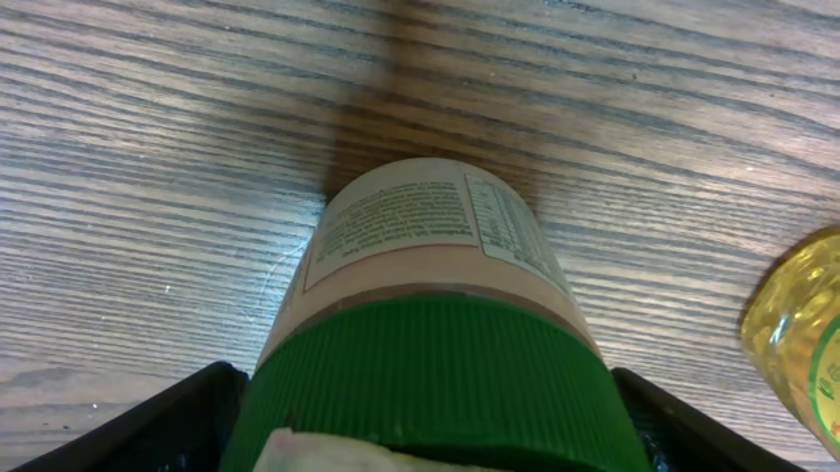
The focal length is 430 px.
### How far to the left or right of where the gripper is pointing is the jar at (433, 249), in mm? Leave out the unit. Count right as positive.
+3

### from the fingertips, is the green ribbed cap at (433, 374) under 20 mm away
No.

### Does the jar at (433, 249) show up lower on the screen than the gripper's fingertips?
No.

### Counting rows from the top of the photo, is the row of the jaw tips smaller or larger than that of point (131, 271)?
Larger.

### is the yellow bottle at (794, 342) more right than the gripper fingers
Yes.

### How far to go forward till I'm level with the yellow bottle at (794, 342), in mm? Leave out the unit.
28

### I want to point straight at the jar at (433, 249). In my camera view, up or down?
up

